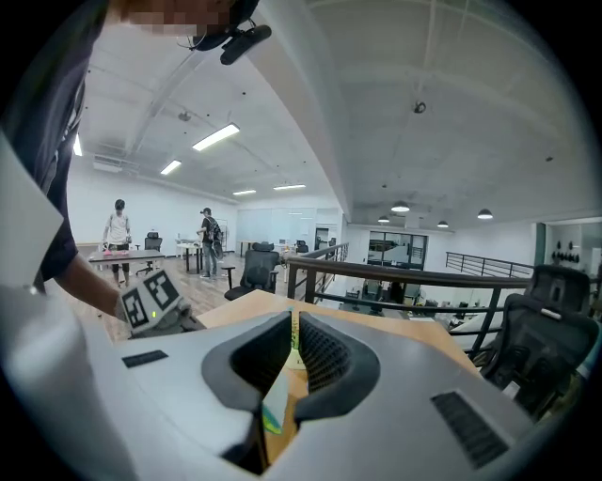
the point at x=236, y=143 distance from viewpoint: 3.1 m
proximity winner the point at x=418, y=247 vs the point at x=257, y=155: the point at x=257, y=155
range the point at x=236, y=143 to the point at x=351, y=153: 3.0 m
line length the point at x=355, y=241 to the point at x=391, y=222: 2.0 m
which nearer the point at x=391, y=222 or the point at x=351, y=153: the point at x=351, y=153
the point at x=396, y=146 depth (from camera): 2.4 m
